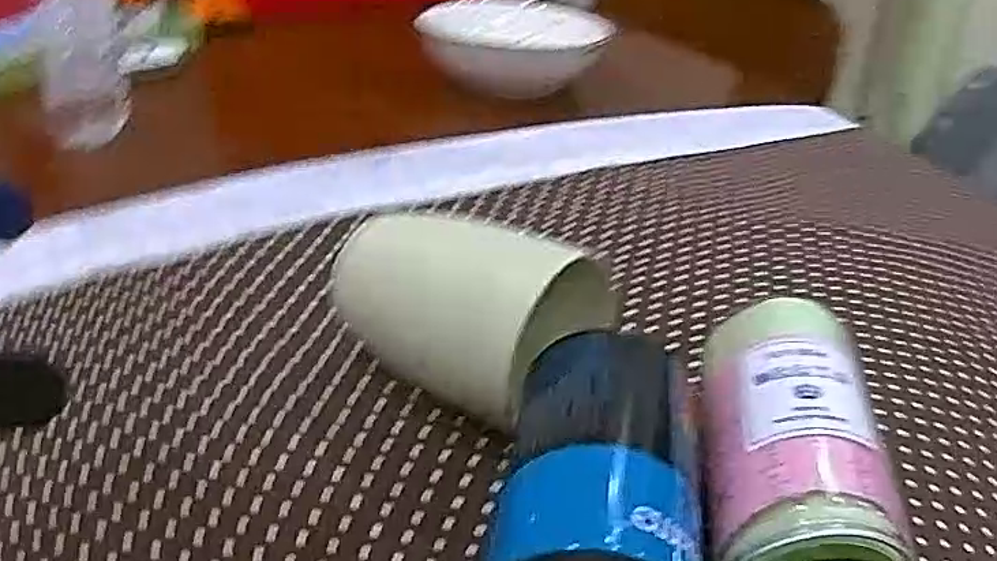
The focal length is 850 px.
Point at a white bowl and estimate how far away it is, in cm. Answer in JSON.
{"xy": [488, 44], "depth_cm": 64.8}
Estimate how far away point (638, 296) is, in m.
0.445
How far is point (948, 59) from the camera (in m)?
1.989
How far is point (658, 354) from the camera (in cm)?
29.5
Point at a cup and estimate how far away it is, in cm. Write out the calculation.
Position in the image: (458, 303)
Endpoints: (426, 391), (508, 228)
Span in the image = √((508 - 426)² + (391 - 228)²) = 182 px
Physical span ≈ 7.3 cm
Depth = focal length × physical span / span in the image = 850 × 7.3 / 182 = 34.1 cm
